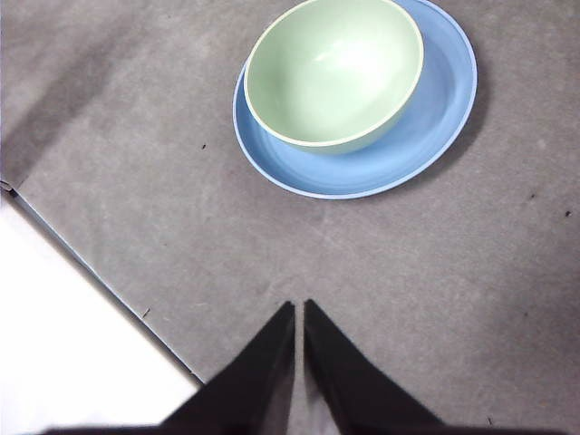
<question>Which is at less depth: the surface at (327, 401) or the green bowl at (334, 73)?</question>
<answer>The surface at (327, 401) is closer.</answer>
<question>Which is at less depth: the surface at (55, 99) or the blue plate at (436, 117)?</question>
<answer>The blue plate at (436, 117) is closer.</answer>
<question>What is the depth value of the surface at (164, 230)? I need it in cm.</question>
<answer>I'd say 36.9 centimetres.</answer>
